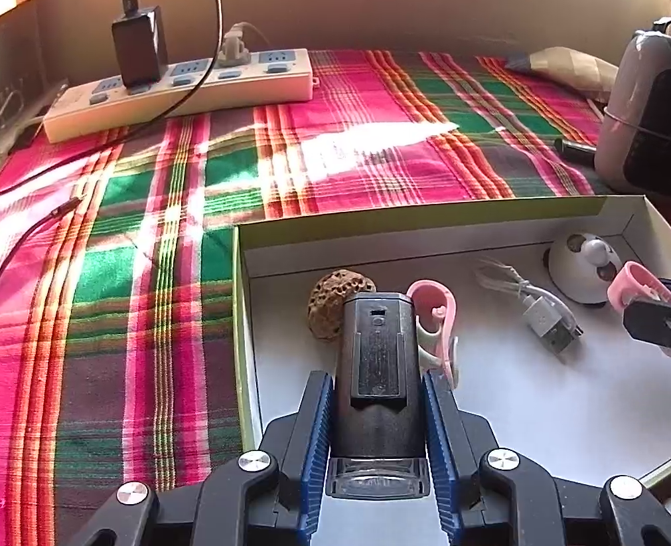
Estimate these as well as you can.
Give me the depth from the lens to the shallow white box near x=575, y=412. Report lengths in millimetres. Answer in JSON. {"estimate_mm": 149}
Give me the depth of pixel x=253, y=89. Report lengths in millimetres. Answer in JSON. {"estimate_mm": 312}
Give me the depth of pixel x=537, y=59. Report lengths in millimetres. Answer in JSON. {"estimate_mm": 401}
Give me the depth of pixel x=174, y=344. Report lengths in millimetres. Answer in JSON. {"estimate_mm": 173}
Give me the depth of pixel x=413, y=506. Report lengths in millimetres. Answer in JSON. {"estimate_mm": 128}
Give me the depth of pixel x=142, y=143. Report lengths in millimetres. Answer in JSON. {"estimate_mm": 289}
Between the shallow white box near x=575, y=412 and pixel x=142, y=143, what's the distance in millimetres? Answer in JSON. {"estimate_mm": 336}
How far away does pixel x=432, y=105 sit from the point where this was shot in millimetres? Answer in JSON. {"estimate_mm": 333}
